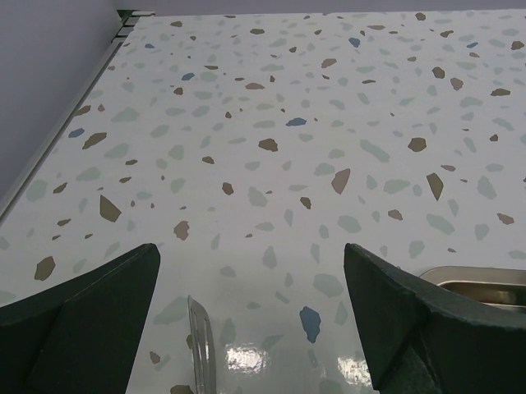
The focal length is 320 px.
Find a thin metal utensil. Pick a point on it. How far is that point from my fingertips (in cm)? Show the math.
Where the fingertips would meet: at (250, 252), depth ≈ 14.8 cm
Thin metal utensil: at (200, 345), depth ≈ 19.6 cm
Forward = object depth - fingertip depth = 19.6 - 14.8 = 4.8 cm
Right of the fingertips ≈ -3.3 cm
Down from the fingertips ≈ 6.5 cm
Total distance = sqrt(forward^2 + right^2 + down^2) = sqrt(4.8^2 + (-3.3)^2 + 6.5^2) = 8.7 cm
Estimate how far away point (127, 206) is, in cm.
26.2
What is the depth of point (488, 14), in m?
0.392
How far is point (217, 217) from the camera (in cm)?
24.9
